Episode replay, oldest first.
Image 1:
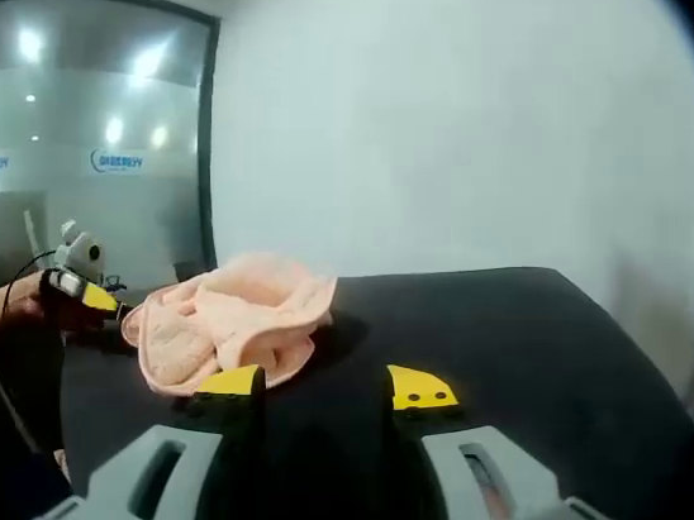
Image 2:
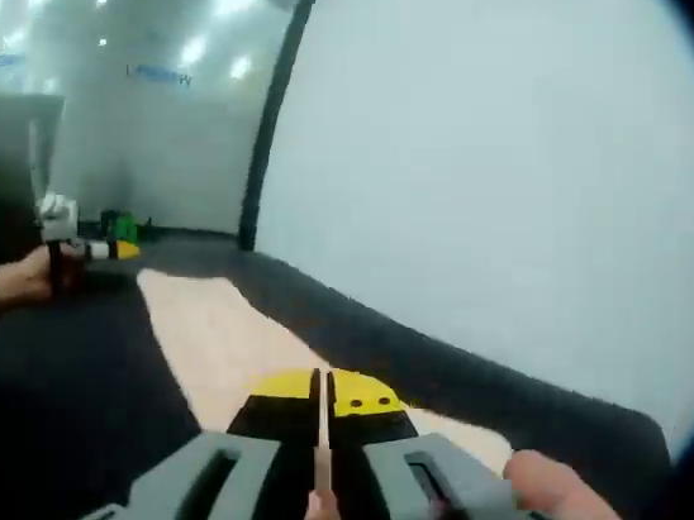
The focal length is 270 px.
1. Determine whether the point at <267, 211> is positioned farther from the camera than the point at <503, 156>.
Yes
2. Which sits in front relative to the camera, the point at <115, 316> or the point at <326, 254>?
Between the point at <115, 316> and the point at <326, 254>, the lens is nearest to the point at <115, 316>.
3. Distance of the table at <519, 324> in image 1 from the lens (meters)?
From the look of it, the table at <519, 324> in image 1 is 0.239 m from the camera.
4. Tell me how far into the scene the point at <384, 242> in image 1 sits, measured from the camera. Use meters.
Measured from the camera, the point at <384, 242> in image 1 is 0.689 m away.
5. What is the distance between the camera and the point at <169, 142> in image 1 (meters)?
From the lens, the point at <169, 142> in image 1 is about 0.948 m away.
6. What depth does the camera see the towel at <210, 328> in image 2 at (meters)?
The distance between the lens and the towel at <210, 328> in image 2 is 0.323 m.
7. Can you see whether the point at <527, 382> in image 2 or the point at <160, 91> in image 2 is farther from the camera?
Checking the point at <527, 382> in image 2 against the point at <160, 91> in image 2, the farther from the camera turns out to be the point at <160, 91> in image 2.
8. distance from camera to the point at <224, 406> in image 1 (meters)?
The estimated depth of the point at <224, 406> in image 1 from the camera is 0.073 m.
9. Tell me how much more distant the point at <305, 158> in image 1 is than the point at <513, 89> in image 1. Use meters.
The range offset of the point at <305, 158> in image 1 beyond the point at <513, 89> in image 1 is 0.367 m.
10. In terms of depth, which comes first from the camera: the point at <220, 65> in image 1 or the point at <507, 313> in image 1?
Looking at the point at <220, 65> in image 1 and the point at <507, 313> in image 1, the camera sits closer to the point at <507, 313> in image 1.
